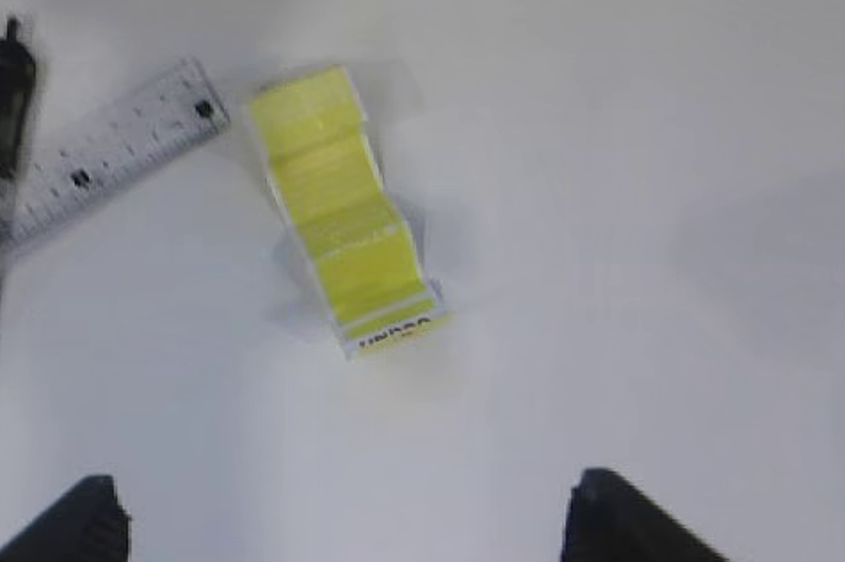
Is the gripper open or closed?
It is open.
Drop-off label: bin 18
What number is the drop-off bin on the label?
The drop-off label says bin 18.
depth of the yellow waste paper @ (x=342, y=237)
In centimeters, please. No need to be exact.
approximately 30 cm
Guess the length of the yellow waste paper @ (x=342, y=237). In centimeters, please. No need to be exact.
approximately 10 cm
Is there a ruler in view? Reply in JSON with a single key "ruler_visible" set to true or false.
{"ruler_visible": true}
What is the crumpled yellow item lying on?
The crumpled yellow item is lying on a white surface.
